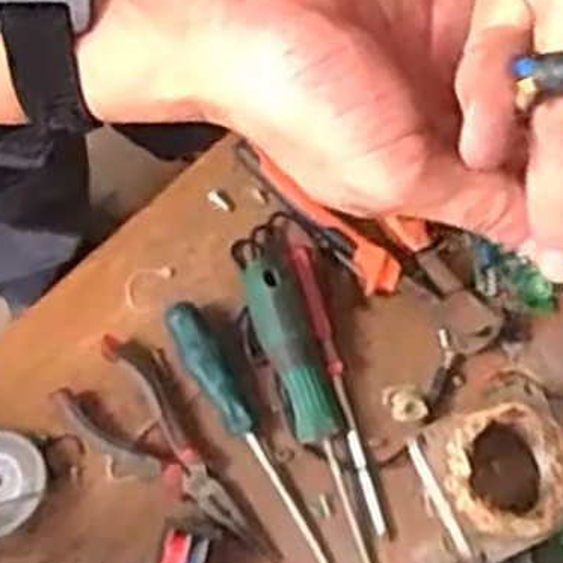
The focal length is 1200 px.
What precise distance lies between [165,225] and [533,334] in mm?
240

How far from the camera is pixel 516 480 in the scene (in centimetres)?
73.0

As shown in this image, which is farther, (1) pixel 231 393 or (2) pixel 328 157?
(1) pixel 231 393

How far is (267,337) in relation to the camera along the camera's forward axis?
716 millimetres

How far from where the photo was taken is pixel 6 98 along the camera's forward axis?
346 millimetres

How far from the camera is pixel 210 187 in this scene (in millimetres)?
777

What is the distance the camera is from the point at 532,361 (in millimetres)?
760

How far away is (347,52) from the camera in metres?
0.322

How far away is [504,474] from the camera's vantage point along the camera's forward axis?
732 mm

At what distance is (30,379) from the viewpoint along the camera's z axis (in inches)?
28.99

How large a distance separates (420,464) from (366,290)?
0.110 meters

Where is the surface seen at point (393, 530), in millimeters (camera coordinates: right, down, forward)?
(64, 143, 724)

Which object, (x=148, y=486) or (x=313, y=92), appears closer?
(x=313, y=92)

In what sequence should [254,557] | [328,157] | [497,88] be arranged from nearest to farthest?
[497,88] → [328,157] → [254,557]

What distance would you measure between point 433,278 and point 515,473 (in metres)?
0.123

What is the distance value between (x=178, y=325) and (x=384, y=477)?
0.496 feet

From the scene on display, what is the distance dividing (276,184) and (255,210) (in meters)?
0.022

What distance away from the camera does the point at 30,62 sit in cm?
33.8

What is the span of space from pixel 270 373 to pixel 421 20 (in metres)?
0.406

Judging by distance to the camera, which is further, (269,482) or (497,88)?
(269,482)

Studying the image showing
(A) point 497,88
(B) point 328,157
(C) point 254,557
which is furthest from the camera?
(C) point 254,557

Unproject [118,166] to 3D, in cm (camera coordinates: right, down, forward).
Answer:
(-20.0, -14.0, 145.6)

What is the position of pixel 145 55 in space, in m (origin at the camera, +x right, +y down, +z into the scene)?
(-0.038, -0.063, 0.329)
